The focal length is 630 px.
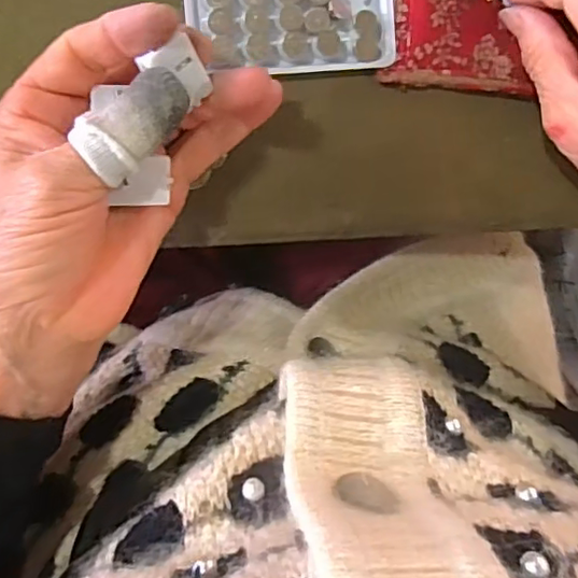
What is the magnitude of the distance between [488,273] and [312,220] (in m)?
0.15

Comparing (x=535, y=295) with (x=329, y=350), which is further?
(x=535, y=295)

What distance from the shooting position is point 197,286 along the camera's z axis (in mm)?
388

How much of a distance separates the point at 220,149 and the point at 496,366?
199mm

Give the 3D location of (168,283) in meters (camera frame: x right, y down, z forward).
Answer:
(-0.070, -0.005, 0.376)

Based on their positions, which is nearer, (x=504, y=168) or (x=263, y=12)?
(x=263, y=12)

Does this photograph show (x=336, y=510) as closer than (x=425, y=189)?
Yes

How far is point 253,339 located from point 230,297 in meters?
0.04

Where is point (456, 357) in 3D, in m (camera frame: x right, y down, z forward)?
(0.089, 0.034, 0.347)

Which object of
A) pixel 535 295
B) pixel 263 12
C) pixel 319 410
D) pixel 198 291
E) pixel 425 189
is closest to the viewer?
pixel 319 410

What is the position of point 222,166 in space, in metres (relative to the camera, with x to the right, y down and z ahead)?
(-0.030, -0.056, 0.283)

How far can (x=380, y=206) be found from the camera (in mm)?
298

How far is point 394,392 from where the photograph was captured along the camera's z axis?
24.7cm

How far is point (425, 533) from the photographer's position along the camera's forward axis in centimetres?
19.7

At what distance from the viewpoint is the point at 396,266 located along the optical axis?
368 millimetres

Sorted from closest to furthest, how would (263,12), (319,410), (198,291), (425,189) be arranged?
(319,410), (263,12), (425,189), (198,291)

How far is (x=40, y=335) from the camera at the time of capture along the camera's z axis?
0.23 meters

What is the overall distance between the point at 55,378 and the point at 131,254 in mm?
53

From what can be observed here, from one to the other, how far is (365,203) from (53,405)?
0.516 feet

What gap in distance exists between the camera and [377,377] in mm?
251

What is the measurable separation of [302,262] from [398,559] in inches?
10.69

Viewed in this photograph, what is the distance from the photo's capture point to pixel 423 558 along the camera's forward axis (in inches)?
7.32

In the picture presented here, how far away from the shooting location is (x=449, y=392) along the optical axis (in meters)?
0.27
